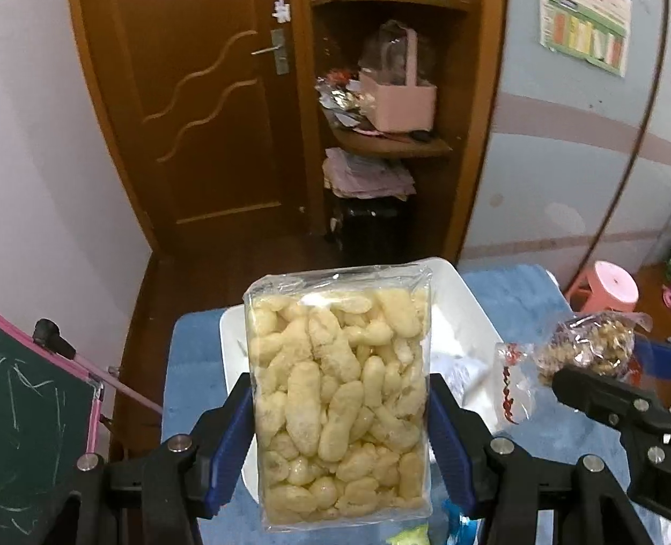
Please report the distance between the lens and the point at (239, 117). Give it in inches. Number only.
48.2
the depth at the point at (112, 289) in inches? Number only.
44.8
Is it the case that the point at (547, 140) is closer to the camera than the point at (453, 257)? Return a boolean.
True
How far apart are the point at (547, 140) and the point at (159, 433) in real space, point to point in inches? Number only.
63.7
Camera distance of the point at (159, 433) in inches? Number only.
38.4
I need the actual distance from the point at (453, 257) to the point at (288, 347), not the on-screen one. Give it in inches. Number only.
40.6
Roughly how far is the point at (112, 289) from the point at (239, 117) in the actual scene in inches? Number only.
34.8
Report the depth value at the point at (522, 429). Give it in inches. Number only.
13.7
